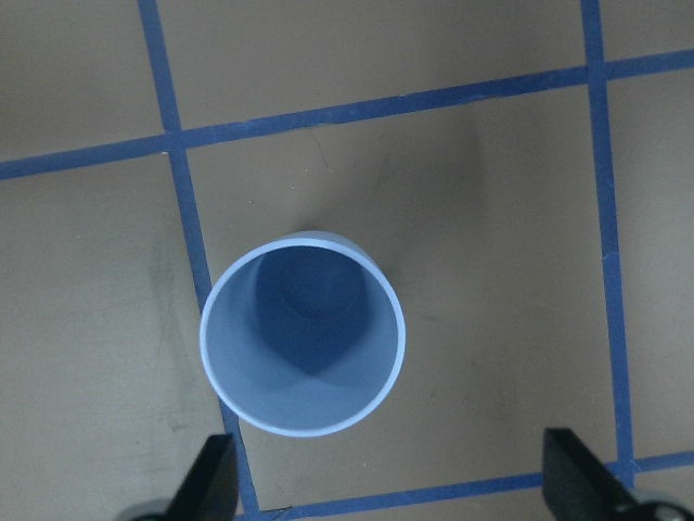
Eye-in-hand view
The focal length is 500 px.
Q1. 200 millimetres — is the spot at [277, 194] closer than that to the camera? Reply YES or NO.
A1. NO.

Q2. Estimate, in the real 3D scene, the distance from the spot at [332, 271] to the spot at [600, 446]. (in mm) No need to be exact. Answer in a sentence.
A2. I get 197 millimetres.

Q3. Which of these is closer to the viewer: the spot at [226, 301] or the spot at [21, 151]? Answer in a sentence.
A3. I'd say the spot at [226, 301].

